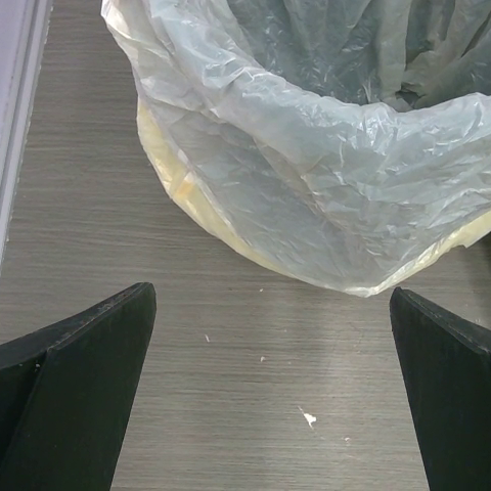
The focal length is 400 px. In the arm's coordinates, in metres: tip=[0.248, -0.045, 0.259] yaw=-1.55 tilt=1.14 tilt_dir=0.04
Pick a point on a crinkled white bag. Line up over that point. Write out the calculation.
Crinkled white bag: at (325, 133)
Where the gripper would land: (277, 330)
Error right in the picture: about 0.018 m
Error up in the picture: about 0.049 m
Picture right, in the arm's axes = (cos(yaw), sin(yaw)) = (cos(-1.55), sin(-1.55)) = (0.021, -1.000)
Picture up, in the arm's axes = (-sin(yaw), cos(yaw)) = (1.000, 0.021)
Move = error right * picture right + error up * picture up = 0.018 * (0.021, -1.000) + 0.049 * (1.000, 0.021) = (0.049, -0.017) m
Target = tip + move = (0.248, -0.045) + (0.049, -0.017) = (0.297, -0.062) m
Distance to move = sqrt(0.049^2 + (-0.017)^2) = 0.052 m
Lined up before the move (within 0.02 m)? 0.052 >= 0.02, so no
